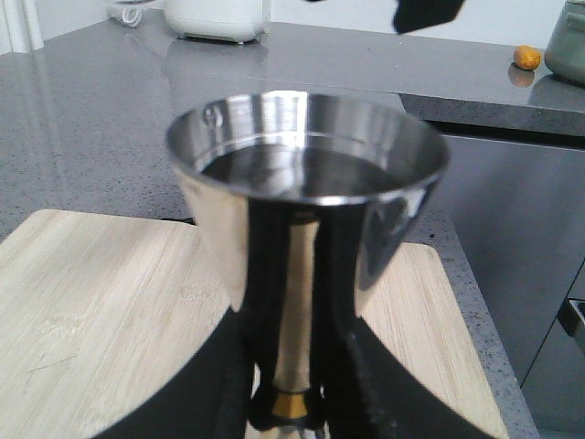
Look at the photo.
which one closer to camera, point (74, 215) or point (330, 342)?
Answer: Point (330, 342).
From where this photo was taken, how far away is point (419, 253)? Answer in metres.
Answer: Roughly 0.305 m.
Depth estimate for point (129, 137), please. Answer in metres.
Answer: Roughly 0.479 m.
